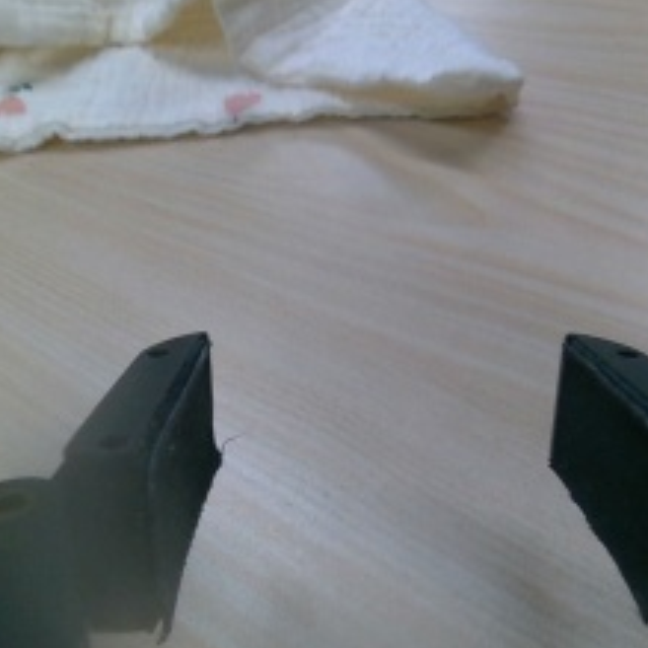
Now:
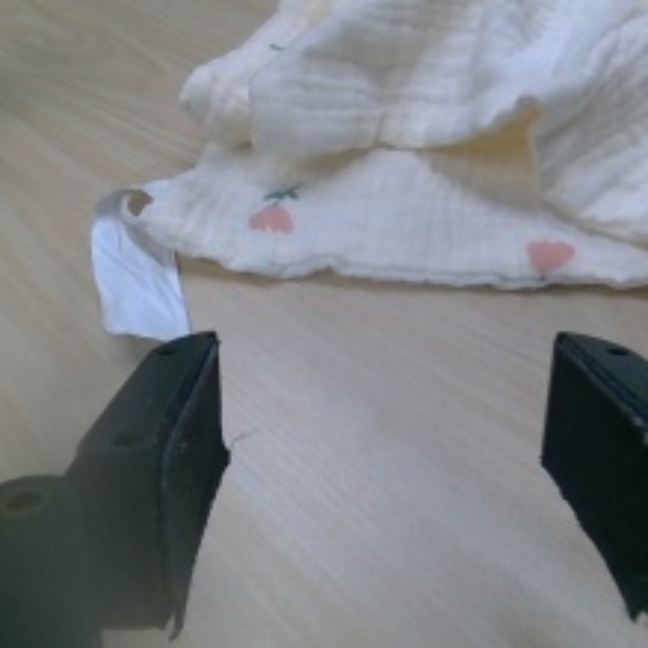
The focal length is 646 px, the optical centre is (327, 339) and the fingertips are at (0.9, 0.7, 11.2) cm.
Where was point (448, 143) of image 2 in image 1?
[161, 29]
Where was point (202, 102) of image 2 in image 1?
out of view
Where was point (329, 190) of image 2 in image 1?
[62, 81]
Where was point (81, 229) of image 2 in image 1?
out of view
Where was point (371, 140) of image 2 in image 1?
[100, 39]
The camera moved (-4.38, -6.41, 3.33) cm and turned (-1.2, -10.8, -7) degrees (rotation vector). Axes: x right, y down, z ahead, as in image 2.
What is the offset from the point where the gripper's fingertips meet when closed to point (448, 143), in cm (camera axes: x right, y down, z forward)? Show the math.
In image 1: (161, 29)
Lens distortion: small
Without the rotation = (161, 29) rotated by (1.2, 10.8, 7) degrees = (324, 10)
Parallax in y = 10 − 143 = -133 px
Pixels from centre = 10 − 339 = -329 px
Depth = (focal length × move down − pixels from centre × move ahead) ÷ parallax = (646 × (-6.41) − (-329) × 3.33) ÷ (-133) = (-4140.86 − (-1095.57)) ÷ (-133) = -3045.29 ÷ (-133) = 22.9 cm
Right of the camera = (x − centre x) × depth ÷ focal length = (448 − 327) × 22.9 ÷ 646 = 4.3 cm
Down from the camera = (y − centre y) × depth ÷ focal length = (143 − 339) × 22.9 ÷ 646 = -6.9 cm
From the fingertips = (right, down, depth) − fingertips = (4.3, -6.9, 22.9) − (0.9, 0.7, 11.2) = (3.4, -7.6, 11.7) cm
Between the fingers? no
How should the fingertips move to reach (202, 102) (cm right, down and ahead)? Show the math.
In image 1: out of view, so can't triangulate
Depth by eye ≈ 24.1 cm
Right of the camera = (x − centre x) × depth ÷ focal length = (202 − 327) × 24.1 ÷ 646 = -4.7 cm
Down from the camera = (y − centre y) × depth ÷ focal length = (102 − 339) × 24.1 ÷ 646 = -8.8 cm
From the fingertips = (right, down, depth) − fingertips = (-4.7, -8.8, 24.1) − (0.9, 0.7, 11.2) = (-5.6, -9.5, 12.9) cm
Between the fingers? no
